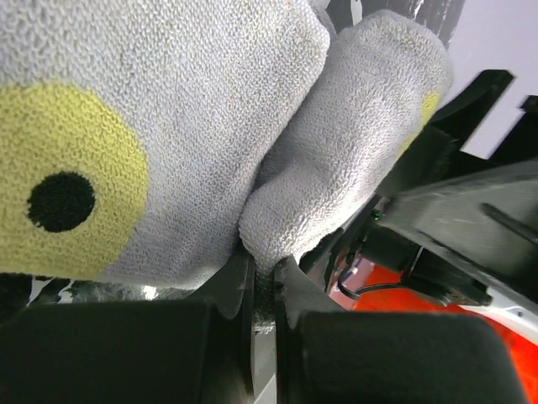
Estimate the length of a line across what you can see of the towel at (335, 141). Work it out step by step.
Real size ≈ 10.8 cm
Opposite edges: (253, 254), (420, 26)
Apparent size = √((420 − 253)² + (254 − 26)²) = 283 px
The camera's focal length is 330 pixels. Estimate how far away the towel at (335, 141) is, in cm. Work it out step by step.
Depth = focal length × real size ÷ apparent size = 330 × 10.8 ÷ 283 = 12.6 cm
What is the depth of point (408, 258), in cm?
38.9
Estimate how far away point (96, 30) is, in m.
0.06
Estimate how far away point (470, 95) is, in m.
0.20
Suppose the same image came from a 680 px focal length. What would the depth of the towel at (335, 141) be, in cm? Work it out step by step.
Depth = focal length × real size ÷ apparent size = 680 × 10.8 ÷ 283 = 26.0 cm
